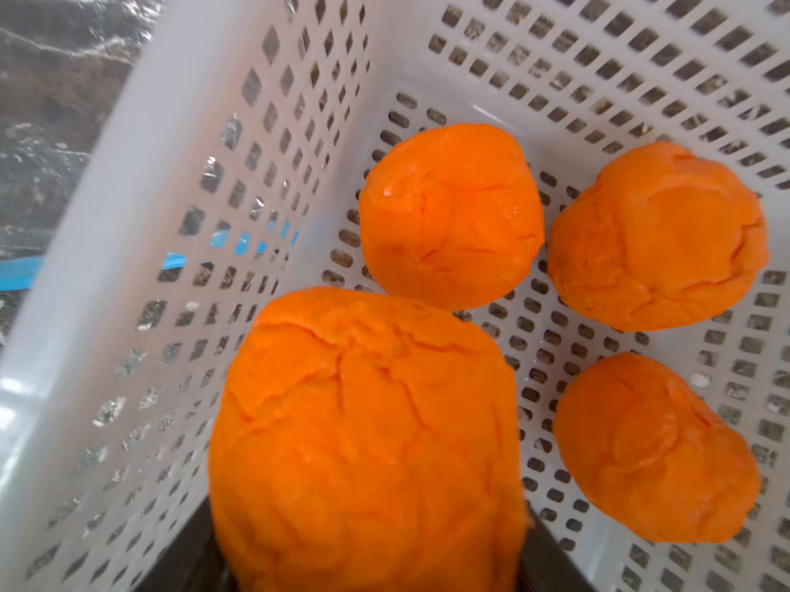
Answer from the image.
If the white basket seen at (x=607, y=39) were slid sideways to the nearer side edge of the photo, which edge would it reach, left or right?
A) right
B) left
A
If someone accidentally deleted half the image and the part of the white basket seen at (x=607, y=39) vanished, which half went, left or right?
A) left
B) right
B
